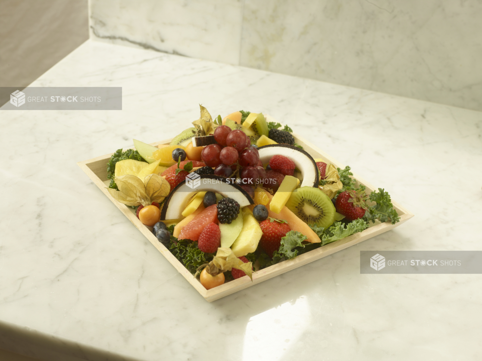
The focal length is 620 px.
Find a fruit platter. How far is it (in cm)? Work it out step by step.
Pixel: (241, 199)
Edge pixels: (77, 163), (412, 216)
Apparent span = √((412 - 77)² + (216 - 163)²) = 339 px
Actual span ≈ 36.0 cm
Distance = focal length × actual span / apparent span = 620 × 36.0 / 339 = 65.8 cm
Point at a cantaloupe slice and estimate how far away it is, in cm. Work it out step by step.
Pixel: (294, 222)
Edge pixels: (265, 192), (320, 241)
Apparent span = √((320 - 265)² + (241 - 192)²) = 74 px
Actual span ≈ 7.7 cm
Distance = focal length × actual span / apparent span = 620 × 7.7 / 74 = 64.5 cm
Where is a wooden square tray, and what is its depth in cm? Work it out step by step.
Pixel: (267, 272)
Edge pixels: (82, 169), (407, 219)
Apparent span = √((407 - 82)² + (219 - 169)²) = 329 px
Actual span ≈ 34.4 cm
Distance = focal length × actual span / apparent span = 620 × 34.4 / 329 = 64.8 cm
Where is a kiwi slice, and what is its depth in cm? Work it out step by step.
Pixel: (311, 206)
Edge pixels: (291, 194), (334, 219)
Apparent span = √((334 - 291)² + (219 - 194)²) = 50 px
Actual span ≈ 5.3 cm
Distance = focal length × actual span / apparent span = 620 × 5.3 / 50 = 65.7 cm
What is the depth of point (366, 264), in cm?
65.2
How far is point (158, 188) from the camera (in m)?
0.65
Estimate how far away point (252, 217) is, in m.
0.64
